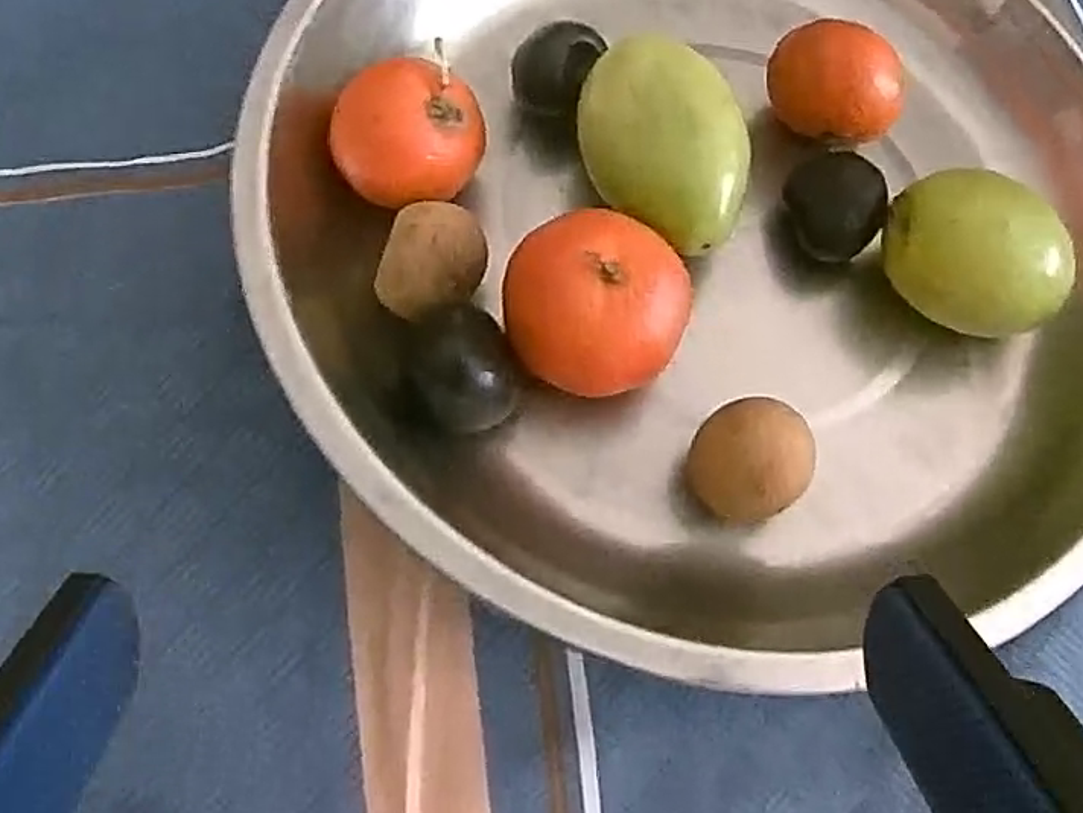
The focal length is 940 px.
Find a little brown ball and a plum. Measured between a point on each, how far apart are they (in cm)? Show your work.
Little brown ball: at (747, 460), depth ≈ 18.5 cm
Plum: at (463, 369), depth ≈ 18.6 cm
Gap in the image plane ≈ 6.1 cm
Depth gap = 18.6 - 18.5 = 0.1 cm
Distance = √(gap in the image plane² + depth gap²) = √(6.1² + 0.1²) = 6.1 cm
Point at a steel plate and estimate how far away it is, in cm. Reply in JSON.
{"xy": [969, 40], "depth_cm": 24.5}
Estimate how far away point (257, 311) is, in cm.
18.1
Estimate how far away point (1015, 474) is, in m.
0.197
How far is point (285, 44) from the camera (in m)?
0.210
